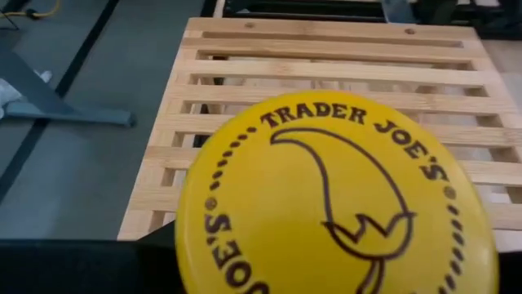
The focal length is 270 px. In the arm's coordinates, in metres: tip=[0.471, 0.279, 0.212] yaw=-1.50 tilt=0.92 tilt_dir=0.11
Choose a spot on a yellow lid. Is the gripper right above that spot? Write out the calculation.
Yellow lid: pixel (334, 200)
Going straight down, the gripper lands at: (285, 227)
Gap right in the picture ≈ 0.009 m
Gap up in the picture ≈ -0.021 m (measured parallel to the ground, though from here the point appears above the landing spot)
Picture right, in the arm's axes = (cos(yaw), sin(yaw)) = (cos(-1.50), sin(-1.50)) = (0.071, -0.997)
Picture up, in the arm's axes = (-sin(yaw), cos(yaw)) = (0.997, 0.071)
Move = gap right × picture right + gap up × picture up = 0.009 × (0.071, -0.997) + (-0.021) × (0.997, 0.071) = (-0.020, -0.010) m
Goal = tip + move = (0.471, 0.279) + (-0.020, -0.010) = (0.451, 0.269) m
Length of the move = √((-0.020)² + (-0.010)²) = 0.022 m
Lined up (within 0.02 m)? 0.022 ≥ 0.02, so no
